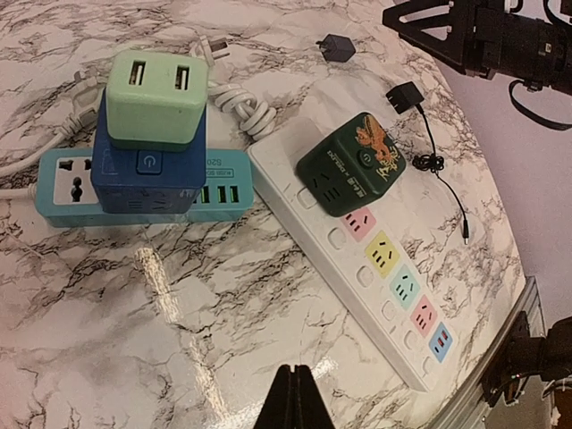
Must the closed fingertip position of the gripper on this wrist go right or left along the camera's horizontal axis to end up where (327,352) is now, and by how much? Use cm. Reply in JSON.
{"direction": "right", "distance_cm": 3.1}

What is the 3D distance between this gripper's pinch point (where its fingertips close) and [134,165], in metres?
0.116

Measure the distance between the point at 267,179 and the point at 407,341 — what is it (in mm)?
196

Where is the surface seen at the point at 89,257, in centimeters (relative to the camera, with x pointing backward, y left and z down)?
(-18.4, 14.6, 2.7)

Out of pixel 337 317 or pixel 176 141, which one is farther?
pixel 337 317

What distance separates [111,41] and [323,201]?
26.0 cm

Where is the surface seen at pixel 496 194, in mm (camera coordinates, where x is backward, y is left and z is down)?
(-486, -393, -50)

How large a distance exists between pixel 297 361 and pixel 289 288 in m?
0.064

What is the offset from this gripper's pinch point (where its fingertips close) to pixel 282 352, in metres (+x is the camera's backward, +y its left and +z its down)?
(-0.139, 0.008, 0.055)

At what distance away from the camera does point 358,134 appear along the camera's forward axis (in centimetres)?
20.5

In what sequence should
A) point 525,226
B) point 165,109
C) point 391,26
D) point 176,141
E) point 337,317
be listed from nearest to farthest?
point 165,109 → point 176,141 → point 391,26 → point 337,317 → point 525,226

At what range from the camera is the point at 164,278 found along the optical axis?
0.677 ft

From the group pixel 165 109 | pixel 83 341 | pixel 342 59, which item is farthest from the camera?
pixel 342 59

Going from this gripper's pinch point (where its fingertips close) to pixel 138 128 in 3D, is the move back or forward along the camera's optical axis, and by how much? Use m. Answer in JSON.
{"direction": "forward", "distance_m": 0.018}

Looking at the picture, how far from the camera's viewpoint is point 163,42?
0.824 feet

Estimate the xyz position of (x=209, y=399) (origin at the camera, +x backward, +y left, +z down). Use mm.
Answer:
(-196, 62, 135)

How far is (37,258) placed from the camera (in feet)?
0.537

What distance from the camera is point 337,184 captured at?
0.215m

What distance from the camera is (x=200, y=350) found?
0.670 ft

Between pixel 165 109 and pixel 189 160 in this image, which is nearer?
pixel 165 109

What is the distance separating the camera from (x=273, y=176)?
0.770ft

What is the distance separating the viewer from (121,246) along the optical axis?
19.7cm

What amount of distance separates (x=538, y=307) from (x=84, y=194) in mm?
782

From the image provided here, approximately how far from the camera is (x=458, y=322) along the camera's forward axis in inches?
13.53

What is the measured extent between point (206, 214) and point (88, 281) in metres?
0.102

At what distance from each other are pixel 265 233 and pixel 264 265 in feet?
0.089
